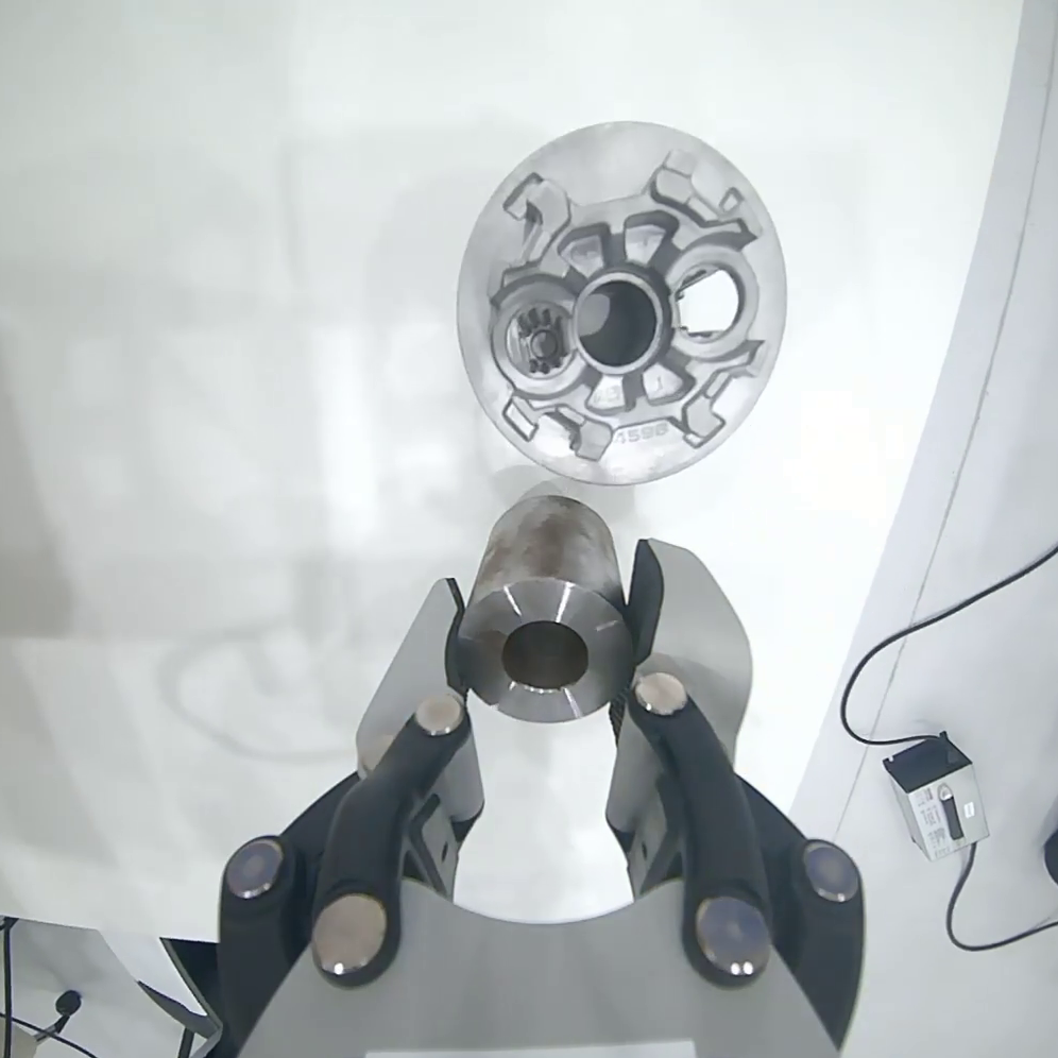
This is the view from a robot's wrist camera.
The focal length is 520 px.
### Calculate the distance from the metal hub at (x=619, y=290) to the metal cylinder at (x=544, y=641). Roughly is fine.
3 in

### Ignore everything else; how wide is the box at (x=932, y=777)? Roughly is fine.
6 in

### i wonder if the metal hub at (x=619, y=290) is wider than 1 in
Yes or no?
Yes

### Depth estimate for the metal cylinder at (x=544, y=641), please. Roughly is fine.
4 in

